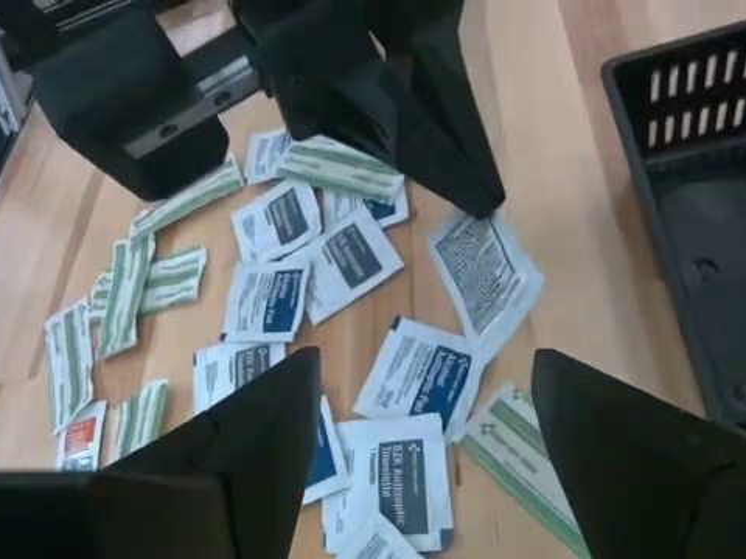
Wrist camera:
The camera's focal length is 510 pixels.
Which of the printed white packet seen at column 277, row 224 or the narrow green-striped strip seen at column 540, row 510 could be slid right, as the camera sees it, without getting any closer to the other? -> The narrow green-striped strip
Scanning the gripper right-to-left across the camera view, does it line up with the narrow green-striped strip seen at column 540, row 510 before or after crossing where it is now? -> Before
